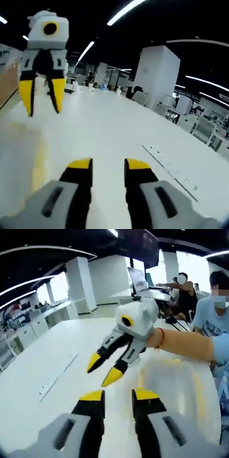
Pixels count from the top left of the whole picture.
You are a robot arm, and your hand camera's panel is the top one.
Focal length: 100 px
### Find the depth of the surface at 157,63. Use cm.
about 253.6 cm

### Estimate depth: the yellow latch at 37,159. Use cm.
about 15.9 cm

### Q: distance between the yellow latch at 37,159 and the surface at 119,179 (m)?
about 0.190 m

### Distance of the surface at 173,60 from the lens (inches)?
about 100.8 in

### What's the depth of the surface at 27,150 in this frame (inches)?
about 6.6 in

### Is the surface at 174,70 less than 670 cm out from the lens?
yes

